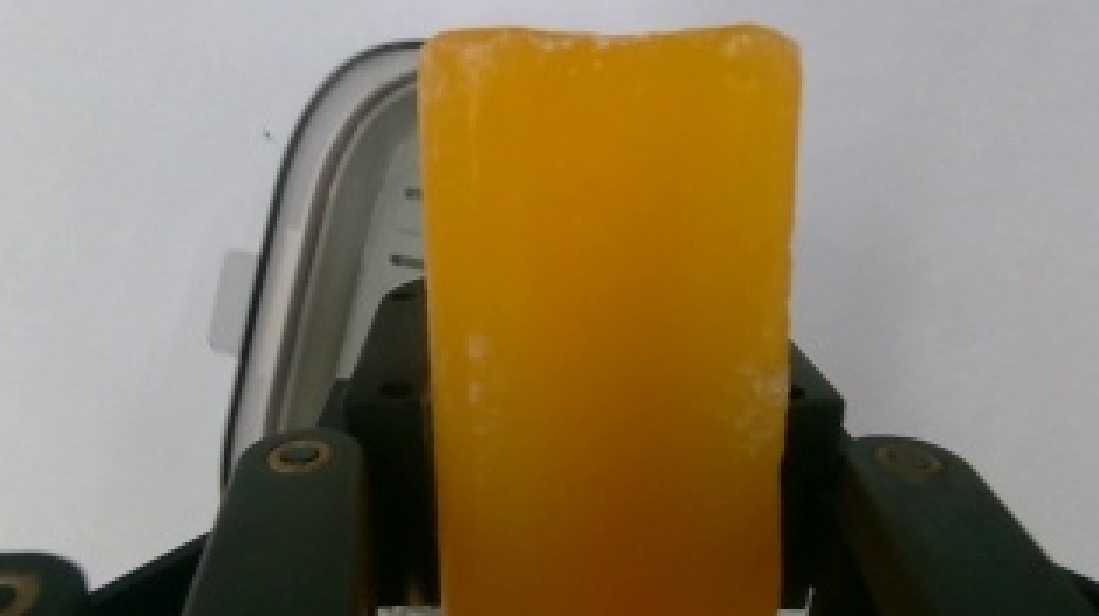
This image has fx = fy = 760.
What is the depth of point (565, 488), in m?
0.074
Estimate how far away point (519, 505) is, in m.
0.074
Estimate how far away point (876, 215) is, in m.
0.199
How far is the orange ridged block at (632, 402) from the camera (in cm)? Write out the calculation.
Physical size ≈ 3.4 cm
Edges: (435, 402), (785, 402)
Apparent size = 785 - 435 = 350 px
Depth = focal length · physical size / apparent size = 760 · 3.4 / 350 = 7.4 cm
